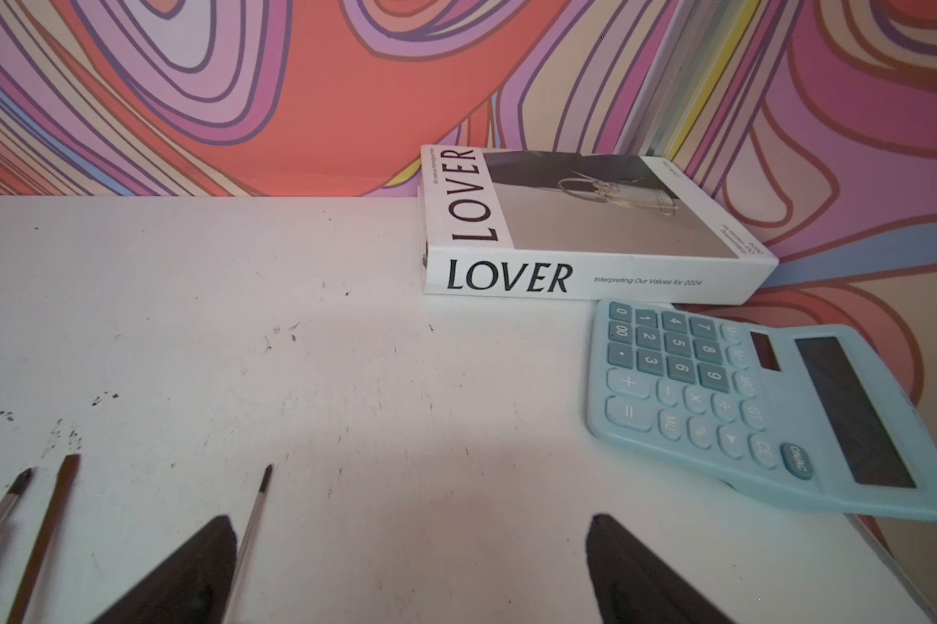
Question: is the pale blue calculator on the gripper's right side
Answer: yes

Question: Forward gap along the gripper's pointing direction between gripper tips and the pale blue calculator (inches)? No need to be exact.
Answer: 4

